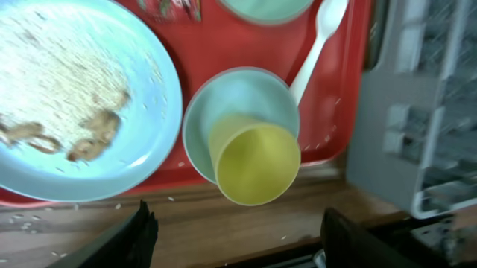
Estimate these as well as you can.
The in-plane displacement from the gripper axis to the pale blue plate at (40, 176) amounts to 186 millimetres left and 62 millimetres down.
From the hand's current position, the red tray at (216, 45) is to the left.
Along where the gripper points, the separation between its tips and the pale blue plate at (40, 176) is 114 millimetres.
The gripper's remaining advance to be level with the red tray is 196 millimetres.
